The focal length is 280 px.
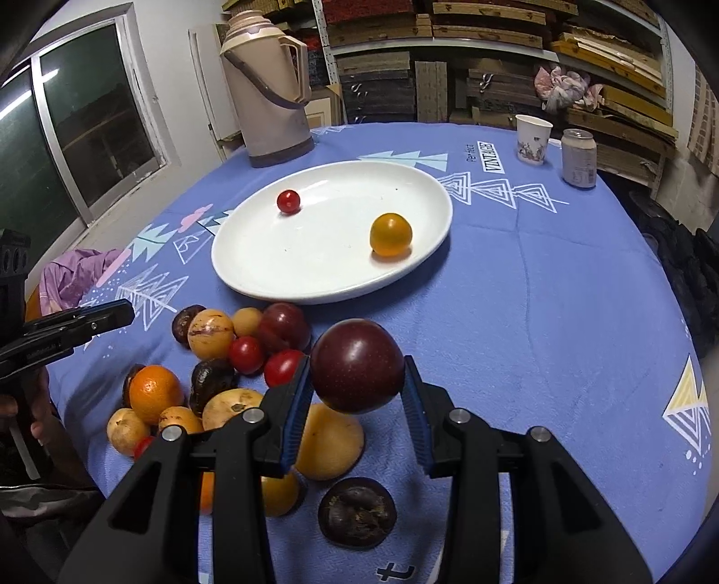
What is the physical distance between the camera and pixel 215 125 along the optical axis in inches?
50.08

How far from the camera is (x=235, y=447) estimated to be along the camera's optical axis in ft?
0.201

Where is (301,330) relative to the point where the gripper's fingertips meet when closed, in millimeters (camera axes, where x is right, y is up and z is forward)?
(-38, 13, 59)

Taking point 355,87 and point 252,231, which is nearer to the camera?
point 252,231

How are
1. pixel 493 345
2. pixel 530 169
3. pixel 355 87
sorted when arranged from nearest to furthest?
1. pixel 493 345
2. pixel 530 169
3. pixel 355 87

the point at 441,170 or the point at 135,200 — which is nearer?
the point at 441,170

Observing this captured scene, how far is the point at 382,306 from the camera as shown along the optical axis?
223 mm

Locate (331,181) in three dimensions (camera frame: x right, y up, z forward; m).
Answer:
(-0.034, 0.162, 0.366)

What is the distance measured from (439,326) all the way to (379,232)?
94 millimetres

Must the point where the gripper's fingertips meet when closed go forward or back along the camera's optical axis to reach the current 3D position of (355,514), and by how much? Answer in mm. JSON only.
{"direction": "back", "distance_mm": 24}

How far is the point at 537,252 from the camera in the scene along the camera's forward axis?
0.774ft

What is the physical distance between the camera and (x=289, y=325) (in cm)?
18.4

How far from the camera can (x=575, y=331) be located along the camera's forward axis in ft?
0.554

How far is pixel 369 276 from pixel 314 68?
1586 mm

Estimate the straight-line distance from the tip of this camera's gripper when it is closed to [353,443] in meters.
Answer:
0.045

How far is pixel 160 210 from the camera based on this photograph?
1.147m

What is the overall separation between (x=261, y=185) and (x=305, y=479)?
47.4cm

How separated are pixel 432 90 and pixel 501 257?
1.332 metres

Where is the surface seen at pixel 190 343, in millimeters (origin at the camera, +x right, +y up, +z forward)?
(-128, -37, 185)

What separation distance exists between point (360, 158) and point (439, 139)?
0.624 feet

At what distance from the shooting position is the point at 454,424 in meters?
0.071

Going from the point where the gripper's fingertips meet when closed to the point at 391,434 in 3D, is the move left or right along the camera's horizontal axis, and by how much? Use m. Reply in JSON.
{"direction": "right", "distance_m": 0.021}

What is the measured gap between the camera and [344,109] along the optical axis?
4.214ft

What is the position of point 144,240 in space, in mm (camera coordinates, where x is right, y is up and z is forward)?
(-402, 107, 407)

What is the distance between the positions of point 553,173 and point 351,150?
0.397m

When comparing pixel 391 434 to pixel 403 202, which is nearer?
pixel 391 434

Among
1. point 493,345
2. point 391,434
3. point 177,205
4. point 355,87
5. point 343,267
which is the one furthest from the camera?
point 355,87
